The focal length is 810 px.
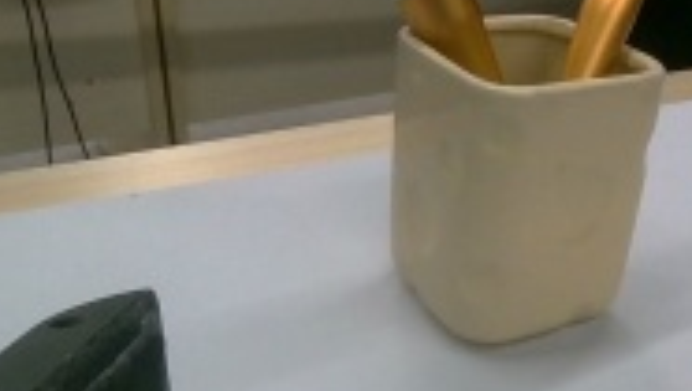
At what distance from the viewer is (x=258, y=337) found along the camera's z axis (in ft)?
1.052

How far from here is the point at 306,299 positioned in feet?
1.132

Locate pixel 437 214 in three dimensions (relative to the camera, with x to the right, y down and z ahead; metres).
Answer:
(0.034, 0.007, 0.300)

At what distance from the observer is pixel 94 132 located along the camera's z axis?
4.959 ft

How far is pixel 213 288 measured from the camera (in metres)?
0.351

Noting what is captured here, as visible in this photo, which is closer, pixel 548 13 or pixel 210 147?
pixel 210 147

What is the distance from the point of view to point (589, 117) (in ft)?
0.889

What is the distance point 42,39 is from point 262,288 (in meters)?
1.177

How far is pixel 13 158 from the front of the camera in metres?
1.460

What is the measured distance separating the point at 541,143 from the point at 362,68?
57.85 inches

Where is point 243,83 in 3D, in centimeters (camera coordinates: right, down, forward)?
(-18.9, -21.0, 162.1)

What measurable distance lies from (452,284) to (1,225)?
222 mm

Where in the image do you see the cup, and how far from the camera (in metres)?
(522, 173), 0.271 metres

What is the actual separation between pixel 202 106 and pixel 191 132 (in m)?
0.055

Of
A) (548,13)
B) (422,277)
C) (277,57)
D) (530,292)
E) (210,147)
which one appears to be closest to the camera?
(530,292)

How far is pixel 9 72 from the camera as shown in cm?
140.2

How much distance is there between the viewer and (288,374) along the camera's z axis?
0.301 meters

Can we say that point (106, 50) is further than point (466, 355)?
Yes
